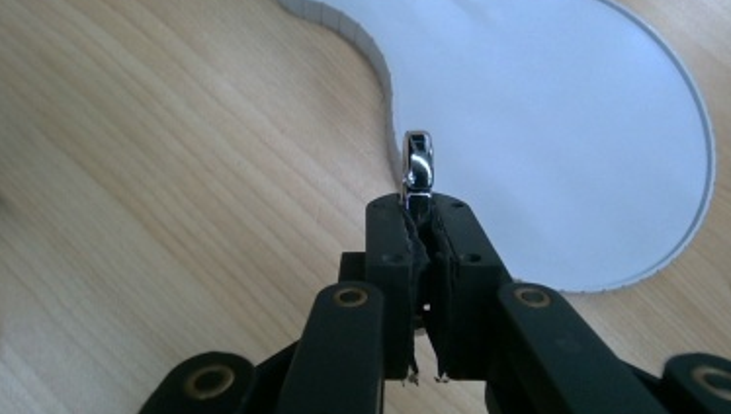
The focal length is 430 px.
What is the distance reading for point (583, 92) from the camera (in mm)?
217

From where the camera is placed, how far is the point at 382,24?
0.212m

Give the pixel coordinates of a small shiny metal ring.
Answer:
[417, 163]

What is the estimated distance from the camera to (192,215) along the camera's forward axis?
19.2cm

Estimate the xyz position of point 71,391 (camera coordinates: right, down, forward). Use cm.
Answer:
(-11.6, 7.3, 17.1)

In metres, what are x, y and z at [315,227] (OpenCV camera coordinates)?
(-0.023, 0.009, 0.196)

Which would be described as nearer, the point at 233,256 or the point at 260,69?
the point at 233,256

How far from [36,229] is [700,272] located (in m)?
0.314

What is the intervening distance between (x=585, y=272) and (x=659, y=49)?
0.138 metres

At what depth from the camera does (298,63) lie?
8.48 inches

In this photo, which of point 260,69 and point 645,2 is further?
point 645,2

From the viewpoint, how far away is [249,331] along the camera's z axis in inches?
7.17

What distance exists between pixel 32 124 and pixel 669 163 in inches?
12.08

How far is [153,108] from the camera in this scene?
0.666 feet

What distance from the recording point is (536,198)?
0.197m

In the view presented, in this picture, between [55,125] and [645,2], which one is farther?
[645,2]

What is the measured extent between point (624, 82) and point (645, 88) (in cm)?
1.2

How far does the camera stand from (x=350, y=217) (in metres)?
0.199
